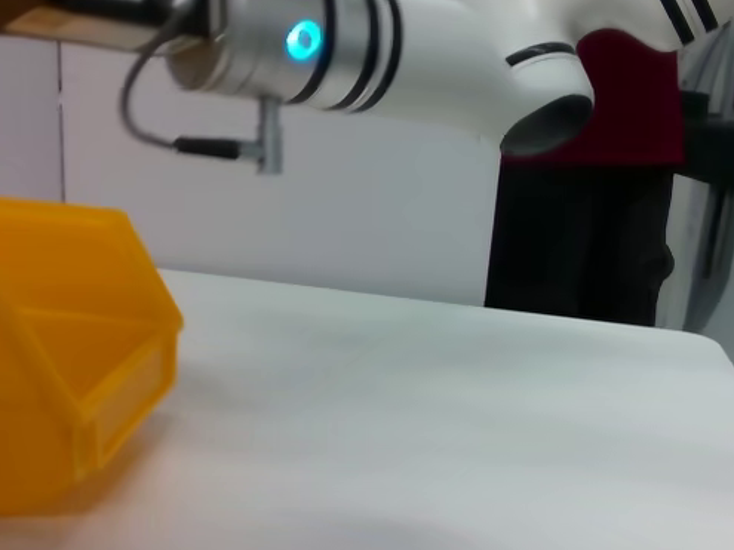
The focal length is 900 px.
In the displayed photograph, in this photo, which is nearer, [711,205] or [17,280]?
[17,280]

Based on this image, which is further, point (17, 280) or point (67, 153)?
point (67, 153)

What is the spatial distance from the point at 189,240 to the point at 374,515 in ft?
1.546

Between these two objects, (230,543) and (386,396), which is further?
(386,396)

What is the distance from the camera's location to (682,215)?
83.74 inches

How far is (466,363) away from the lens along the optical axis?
0.658 m

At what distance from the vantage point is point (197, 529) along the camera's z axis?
0.417 m

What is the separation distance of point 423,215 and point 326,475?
0.383 m

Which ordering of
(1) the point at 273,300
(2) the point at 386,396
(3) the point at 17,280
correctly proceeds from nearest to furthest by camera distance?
(3) the point at 17,280, (2) the point at 386,396, (1) the point at 273,300

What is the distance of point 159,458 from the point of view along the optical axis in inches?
18.97

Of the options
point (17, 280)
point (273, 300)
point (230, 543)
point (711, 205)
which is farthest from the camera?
point (711, 205)

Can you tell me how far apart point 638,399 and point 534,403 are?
0.257 feet

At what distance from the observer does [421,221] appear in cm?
82.0

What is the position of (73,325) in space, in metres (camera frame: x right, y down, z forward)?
(-0.162, 0.028, 0.501)

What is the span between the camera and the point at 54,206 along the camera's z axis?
0.495 meters

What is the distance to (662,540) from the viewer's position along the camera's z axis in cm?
44.1

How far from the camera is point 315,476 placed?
475mm

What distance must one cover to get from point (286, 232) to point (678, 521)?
0.474 m

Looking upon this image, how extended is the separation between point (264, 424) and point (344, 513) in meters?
0.107

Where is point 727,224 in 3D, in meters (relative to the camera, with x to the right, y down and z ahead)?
(0.786, -0.110, 1.982)

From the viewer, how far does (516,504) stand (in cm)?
46.3

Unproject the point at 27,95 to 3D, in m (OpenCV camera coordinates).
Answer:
(-0.297, -0.157, 0.806)

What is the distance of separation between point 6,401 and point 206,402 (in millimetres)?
181
